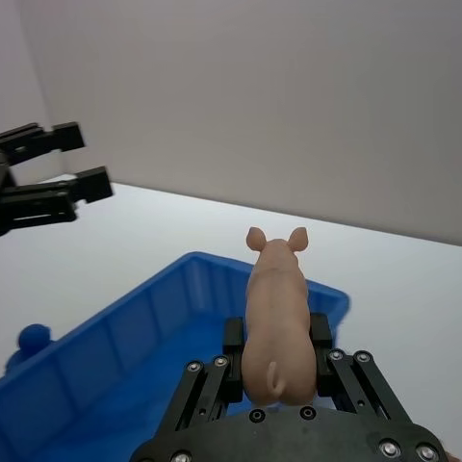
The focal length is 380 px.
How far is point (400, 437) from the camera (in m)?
0.095
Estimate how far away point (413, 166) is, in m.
0.506
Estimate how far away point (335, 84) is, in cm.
51.5
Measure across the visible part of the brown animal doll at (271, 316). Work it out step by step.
Physical size ≈ 2.6 cm
Endpoints: (245, 316), (309, 316)
Apparent size = 309 - 245 = 64 px
